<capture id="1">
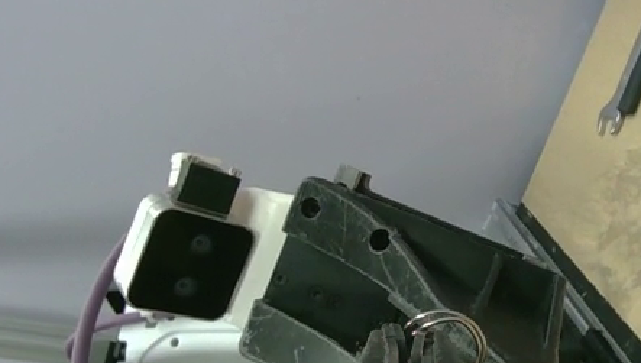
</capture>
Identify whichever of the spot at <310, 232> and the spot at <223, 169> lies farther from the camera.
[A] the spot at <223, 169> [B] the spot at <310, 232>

A

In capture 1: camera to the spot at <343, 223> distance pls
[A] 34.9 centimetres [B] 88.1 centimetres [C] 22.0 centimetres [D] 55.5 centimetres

C

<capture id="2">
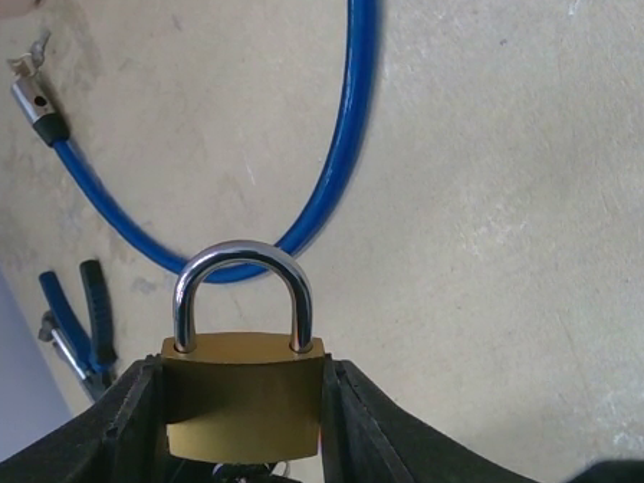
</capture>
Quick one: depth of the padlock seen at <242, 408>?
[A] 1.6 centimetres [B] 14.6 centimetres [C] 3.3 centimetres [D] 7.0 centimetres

B

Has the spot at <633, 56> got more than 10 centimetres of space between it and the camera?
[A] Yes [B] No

A

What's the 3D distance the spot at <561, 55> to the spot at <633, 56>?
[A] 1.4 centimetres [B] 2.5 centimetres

B

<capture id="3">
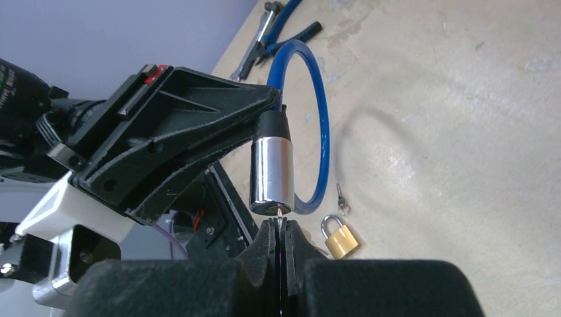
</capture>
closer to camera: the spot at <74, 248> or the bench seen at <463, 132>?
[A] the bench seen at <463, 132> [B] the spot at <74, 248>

B

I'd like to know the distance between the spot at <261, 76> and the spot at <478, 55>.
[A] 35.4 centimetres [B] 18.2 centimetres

A

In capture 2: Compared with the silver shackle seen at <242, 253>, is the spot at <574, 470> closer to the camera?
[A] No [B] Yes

A

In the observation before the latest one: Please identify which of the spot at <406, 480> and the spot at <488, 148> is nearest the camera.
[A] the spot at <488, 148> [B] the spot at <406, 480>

B

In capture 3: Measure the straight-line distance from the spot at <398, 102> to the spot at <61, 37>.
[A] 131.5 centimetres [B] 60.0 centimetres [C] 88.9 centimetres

B

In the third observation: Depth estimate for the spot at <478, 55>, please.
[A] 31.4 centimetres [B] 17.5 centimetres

A

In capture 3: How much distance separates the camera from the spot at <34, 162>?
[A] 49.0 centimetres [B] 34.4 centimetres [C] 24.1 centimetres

C

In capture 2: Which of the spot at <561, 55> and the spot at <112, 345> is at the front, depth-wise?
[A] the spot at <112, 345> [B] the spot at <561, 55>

B

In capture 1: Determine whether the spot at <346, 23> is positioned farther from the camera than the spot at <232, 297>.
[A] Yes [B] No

A

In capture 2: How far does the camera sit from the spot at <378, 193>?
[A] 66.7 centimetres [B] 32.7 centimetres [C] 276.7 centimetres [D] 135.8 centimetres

B

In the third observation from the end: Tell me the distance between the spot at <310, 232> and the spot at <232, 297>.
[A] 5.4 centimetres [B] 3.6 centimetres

A

